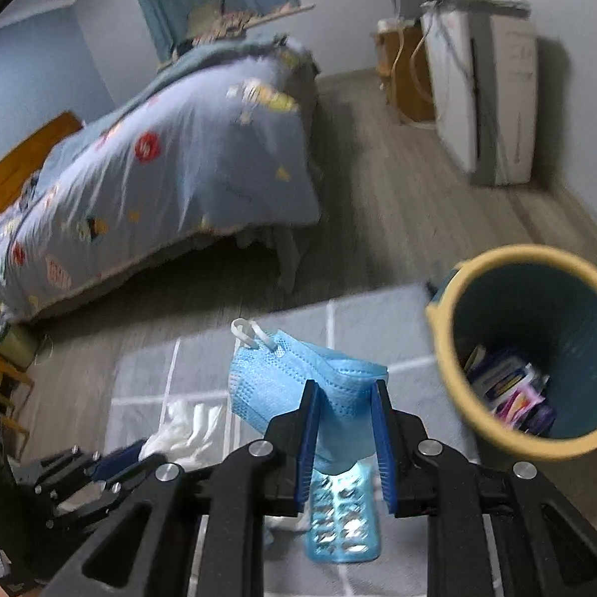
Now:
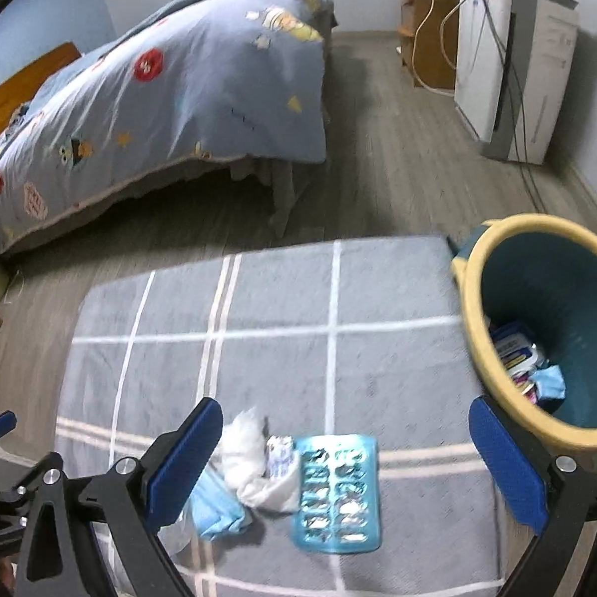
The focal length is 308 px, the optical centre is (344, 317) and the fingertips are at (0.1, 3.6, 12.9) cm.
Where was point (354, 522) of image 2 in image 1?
[356, 536]
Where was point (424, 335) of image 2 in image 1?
[407, 375]
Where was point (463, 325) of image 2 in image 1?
[437, 363]
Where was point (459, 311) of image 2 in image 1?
[434, 350]
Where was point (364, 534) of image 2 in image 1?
[365, 545]
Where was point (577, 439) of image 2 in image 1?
[553, 450]
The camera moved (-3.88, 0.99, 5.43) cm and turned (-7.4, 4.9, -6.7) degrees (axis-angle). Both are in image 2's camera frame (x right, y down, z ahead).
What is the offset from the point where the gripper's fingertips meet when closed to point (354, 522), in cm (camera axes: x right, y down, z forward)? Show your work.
Same point in image 1: (356, 536)
Lens distortion: too large to triangulate
Depth by eye ≈ 19.7 cm
Right of the camera ≈ 0.8 cm
Down from the camera ≈ 15.7 cm
Offset = (right, down, depth) - fingertips = (0.8, 15.7, 19.7) - (0.1, 3.6, 12.9) = (0.7, 12.1, 6.8) cm
Would the fingertips close on that exact spot? no
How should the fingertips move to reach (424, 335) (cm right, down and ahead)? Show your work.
Same point in image 1: (407, 375)
Lens distortion: small
With the camera's turn undone = (407, 375) rotated by (7.4, -4.9, 6.7) degrees = (375, 339)
Disparity in x = 375 - 424 = -49 px
Pixels from centre = 375 - 344 = 31 px
Depth = (focal length · move right - pixels from centre · move ahead) / disparity = (308 · (-3.88) - 31 · 5.43) / (-49) = (-1195.04 - 168.33) / (-49) = -1363.37 / (-49) = 27.8 cm
Right of the camera = (x - centre x) · depth / focal length = (424 - 344) · 27.8 / 308 = 7.2 cm
Down from the camera = (y - centre y) · depth / focal length = (335 - 317) · 27.8 / 308 = 1.6 cm
Offset = (right, down, depth) - fingertips = (7.2, 1.6, 27.8) - (0.1, 3.6, 12.9) = (7.1, -2.0, 14.9) cm
Would the fingertips close on that exact spot? no
